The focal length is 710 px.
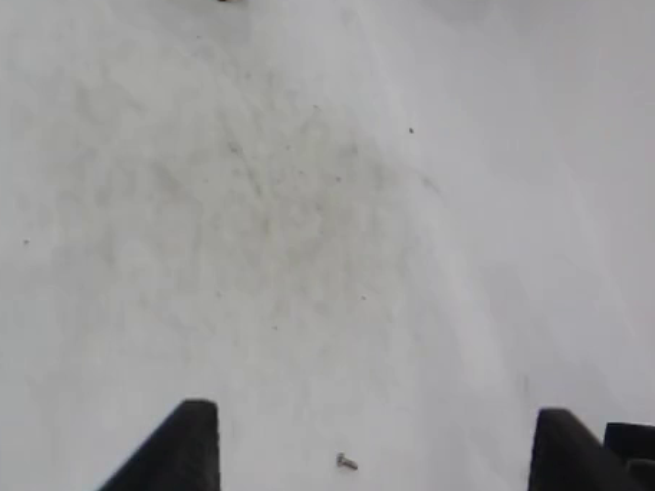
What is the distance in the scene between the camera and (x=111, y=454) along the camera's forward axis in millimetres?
256

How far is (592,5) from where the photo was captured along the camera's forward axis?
67.9 cm

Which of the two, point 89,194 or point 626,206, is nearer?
point 89,194

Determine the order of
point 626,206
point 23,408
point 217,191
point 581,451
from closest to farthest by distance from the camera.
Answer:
point 581,451, point 23,408, point 217,191, point 626,206

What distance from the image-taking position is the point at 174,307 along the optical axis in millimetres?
295

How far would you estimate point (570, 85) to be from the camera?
68.7cm

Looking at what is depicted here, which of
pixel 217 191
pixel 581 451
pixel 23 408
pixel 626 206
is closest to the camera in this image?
pixel 581 451

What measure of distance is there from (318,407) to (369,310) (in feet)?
0.226

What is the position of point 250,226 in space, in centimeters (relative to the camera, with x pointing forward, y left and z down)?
(34.3, 3.7, -0.9)

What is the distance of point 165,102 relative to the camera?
1.103 ft

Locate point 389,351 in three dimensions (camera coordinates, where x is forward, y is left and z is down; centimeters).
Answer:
(37.2, -3.3, 5.6)

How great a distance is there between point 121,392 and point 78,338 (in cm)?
2.5

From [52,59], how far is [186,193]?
0.075 metres

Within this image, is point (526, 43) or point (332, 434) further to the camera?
point (526, 43)

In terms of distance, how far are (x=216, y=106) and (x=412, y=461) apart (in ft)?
0.663

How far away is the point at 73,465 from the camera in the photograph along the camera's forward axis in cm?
24.8

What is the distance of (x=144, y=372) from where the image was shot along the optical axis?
0.902 feet

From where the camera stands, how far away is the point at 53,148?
28.5 centimetres

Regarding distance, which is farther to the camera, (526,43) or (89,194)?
(526,43)

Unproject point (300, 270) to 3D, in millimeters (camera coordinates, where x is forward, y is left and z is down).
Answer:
(353, 13, 12)

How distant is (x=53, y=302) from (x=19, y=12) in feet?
0.403

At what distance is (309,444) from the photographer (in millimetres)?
314

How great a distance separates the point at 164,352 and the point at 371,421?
4.37 inches
